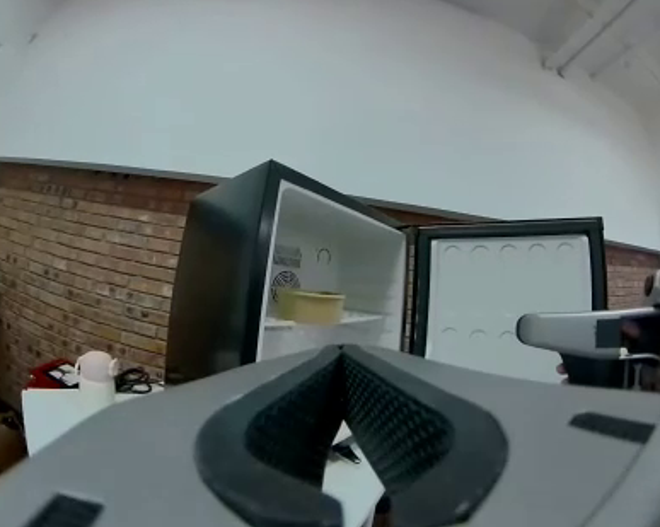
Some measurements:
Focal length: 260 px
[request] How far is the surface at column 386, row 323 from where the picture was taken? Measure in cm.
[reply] Roughly 61.5 cm.
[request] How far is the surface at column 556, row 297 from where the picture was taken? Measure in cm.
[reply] Roughly 42.3 cm.
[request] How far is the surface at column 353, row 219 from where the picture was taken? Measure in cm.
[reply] Roughly 47.8 cm.
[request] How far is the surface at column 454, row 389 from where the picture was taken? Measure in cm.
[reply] Roughly 7.2 cm.
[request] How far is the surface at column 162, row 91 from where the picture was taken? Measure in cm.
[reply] Roughly 88.8 cm.
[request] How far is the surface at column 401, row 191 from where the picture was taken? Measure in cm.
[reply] Roughly 100.7 cm.
